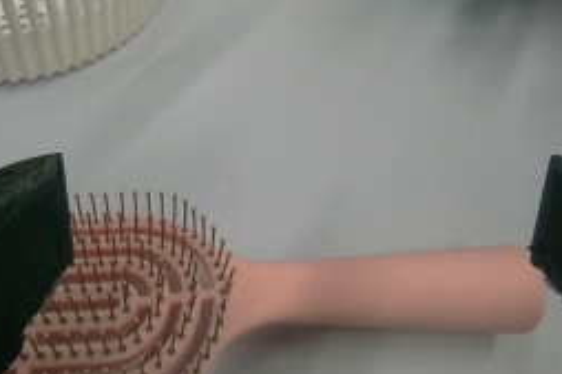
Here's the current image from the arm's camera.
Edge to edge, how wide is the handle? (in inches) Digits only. 0.9
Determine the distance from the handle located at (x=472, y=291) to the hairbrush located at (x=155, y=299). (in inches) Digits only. 4.1
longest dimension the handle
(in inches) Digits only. 4.1
